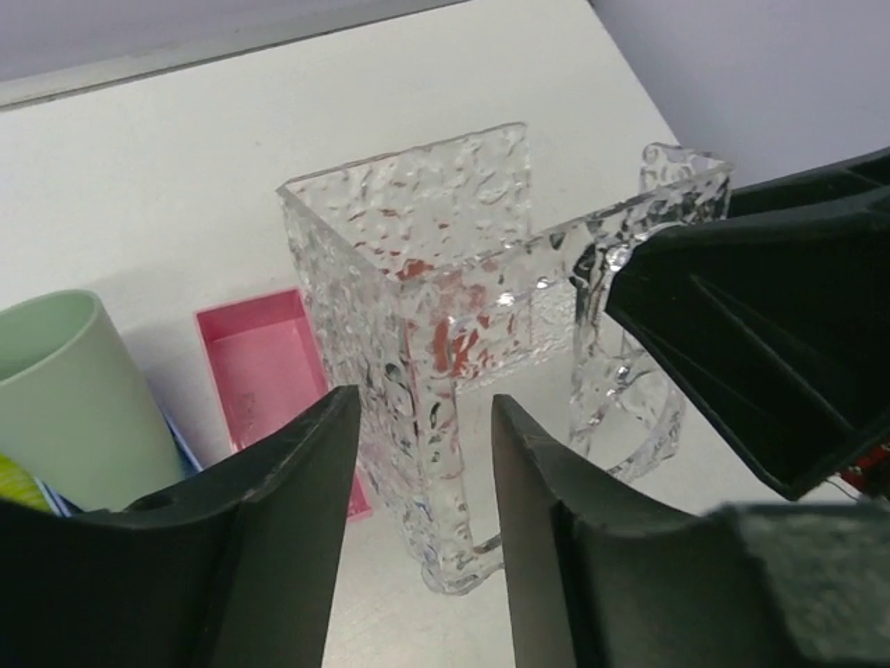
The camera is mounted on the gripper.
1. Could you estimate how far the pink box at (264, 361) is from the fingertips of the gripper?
314 mm.
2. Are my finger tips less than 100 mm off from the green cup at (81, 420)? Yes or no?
No.
